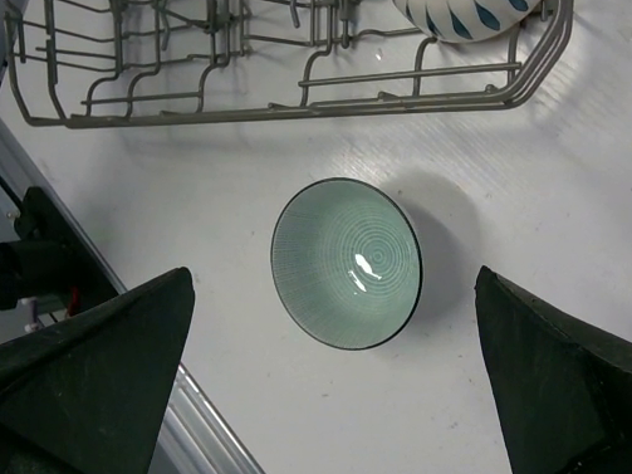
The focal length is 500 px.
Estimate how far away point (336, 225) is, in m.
0.359
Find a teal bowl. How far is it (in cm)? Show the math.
Position in the image: (346, 250)
Endpoints: (346, 179), (346, 348)
Span in pixels = 348 - 179 = 169 px
Actual span ~ 11.2 cm
Distance from the camera = focal length * actual span / span in pixels = 500 * 11.2 / 169 = 33.1 cm
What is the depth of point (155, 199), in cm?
49.0
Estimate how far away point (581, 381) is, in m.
0.080
